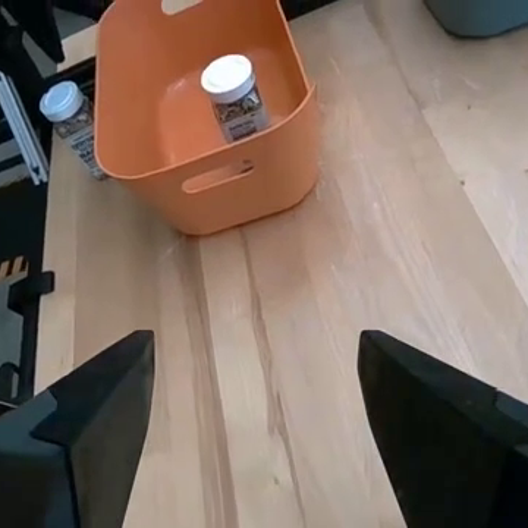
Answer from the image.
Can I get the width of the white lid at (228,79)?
It measures about 43 millimeters.

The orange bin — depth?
Roughly 540 millimeters.

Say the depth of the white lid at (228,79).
Somewhere near 393 millimeters.

